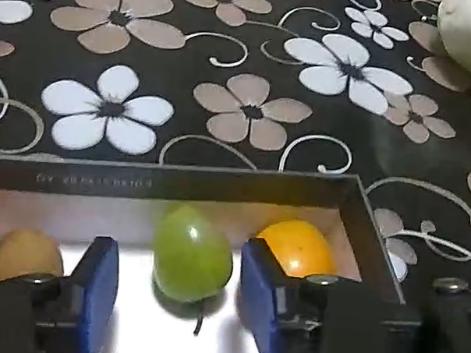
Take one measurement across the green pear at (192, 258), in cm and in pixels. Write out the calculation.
Physical span ~ 3.2 cm
Endpoints: (191, 205), (194, 302)
Apparent span = sqrt((194 - 191)**2 + (302 - 205)**2) = 97 px
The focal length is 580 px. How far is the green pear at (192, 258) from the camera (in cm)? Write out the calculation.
Depth = focal length * physical span / apparent span = 580 * 3.2 / 97 = 19.1 cm
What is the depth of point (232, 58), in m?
0.317
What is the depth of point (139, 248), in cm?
20.7
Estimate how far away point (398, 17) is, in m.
0.393
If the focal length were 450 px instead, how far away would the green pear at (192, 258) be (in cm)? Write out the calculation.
Depth = focal length * physical span / apparent span = 450 * 3.2 / 97 = 14.8 cm
